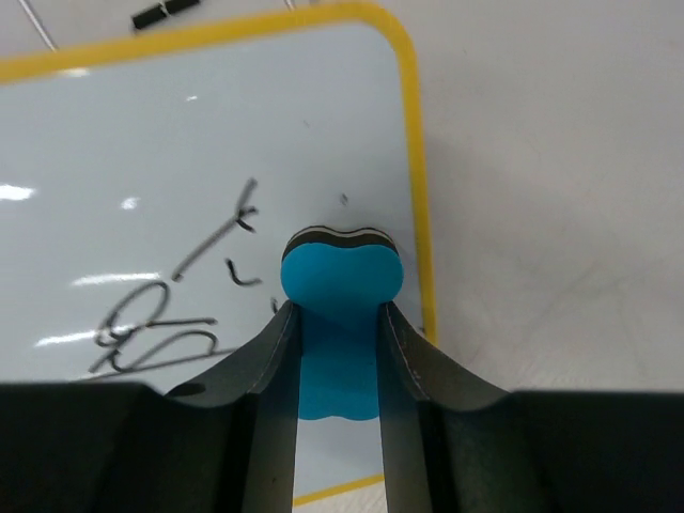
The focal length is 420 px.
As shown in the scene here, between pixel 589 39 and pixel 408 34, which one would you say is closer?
pixel 589 39

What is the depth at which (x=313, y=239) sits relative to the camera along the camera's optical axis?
134 millimetres

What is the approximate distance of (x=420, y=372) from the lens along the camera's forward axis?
3.30 inches

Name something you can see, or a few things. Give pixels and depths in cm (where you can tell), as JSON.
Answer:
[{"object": "whiteboard", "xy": [161, 160]}, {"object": "small blue eraser", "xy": [340, 280], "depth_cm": 13.7}]

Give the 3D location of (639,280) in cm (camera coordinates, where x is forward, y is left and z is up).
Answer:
(20.9, -15.0, -0.9)

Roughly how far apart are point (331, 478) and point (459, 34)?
276 millimetres

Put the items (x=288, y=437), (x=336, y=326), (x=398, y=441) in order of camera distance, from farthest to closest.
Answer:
(x=336, y=326)
(x=288, y=437)
(x=398, y=441)

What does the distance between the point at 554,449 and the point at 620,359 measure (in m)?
0.216

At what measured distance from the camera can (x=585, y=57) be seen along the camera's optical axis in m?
0.235

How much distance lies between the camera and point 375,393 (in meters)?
0.155

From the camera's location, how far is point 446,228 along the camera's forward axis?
9.48 inches

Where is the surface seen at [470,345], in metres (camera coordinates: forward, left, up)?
(0.226, -0.069, -0.045)

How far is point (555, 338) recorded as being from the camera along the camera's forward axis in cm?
21.6

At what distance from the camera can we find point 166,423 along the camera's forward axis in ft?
0.134

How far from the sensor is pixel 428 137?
25.3 centimetres

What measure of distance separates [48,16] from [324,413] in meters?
0.438

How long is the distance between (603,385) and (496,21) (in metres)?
0.217

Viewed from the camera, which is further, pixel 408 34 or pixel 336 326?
pixel 408 34
